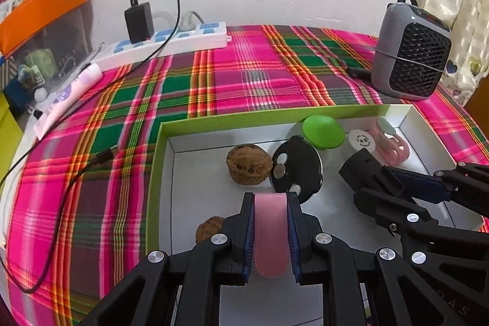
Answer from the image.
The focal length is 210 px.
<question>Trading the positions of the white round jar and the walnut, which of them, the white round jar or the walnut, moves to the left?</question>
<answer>the white round jar</answer>
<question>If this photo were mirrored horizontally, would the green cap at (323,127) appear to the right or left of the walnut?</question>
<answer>left</answer>
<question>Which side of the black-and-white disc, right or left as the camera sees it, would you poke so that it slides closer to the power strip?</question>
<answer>right</answer>
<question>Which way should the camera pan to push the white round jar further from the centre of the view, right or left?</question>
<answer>left</answer>
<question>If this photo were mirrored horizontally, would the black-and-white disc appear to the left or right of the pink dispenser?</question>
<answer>right</answer>
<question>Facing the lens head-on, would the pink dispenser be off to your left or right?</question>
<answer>left</answer>
